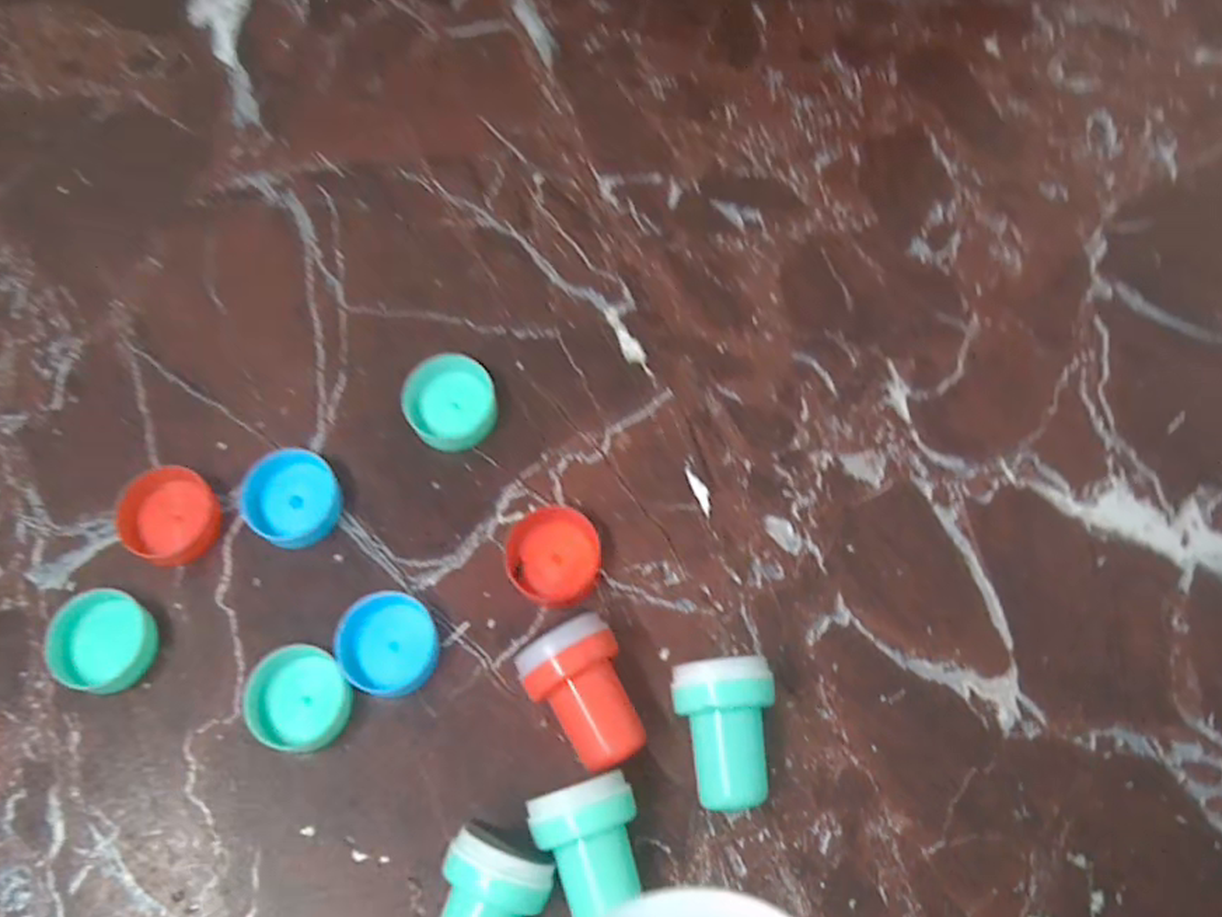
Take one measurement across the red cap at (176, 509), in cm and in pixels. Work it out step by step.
True size ≈ 2.8 cm
Endpoints: (133, 553), (205, 481)
Size in the image = √((205 - 133)² + (553 - 481)²) = 102 px
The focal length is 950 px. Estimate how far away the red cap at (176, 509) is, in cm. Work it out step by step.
Depth = focal length · true size / size in the image = 950 · 2.8 / 102 = 26.1 cm
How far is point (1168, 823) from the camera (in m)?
0.247
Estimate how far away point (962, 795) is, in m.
0.250
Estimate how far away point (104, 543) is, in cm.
27.5
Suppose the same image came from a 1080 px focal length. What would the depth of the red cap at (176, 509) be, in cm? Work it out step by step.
Depth = focal length · true size / size in the image = 1080 · 2.8 / 102 = 29.6 cm
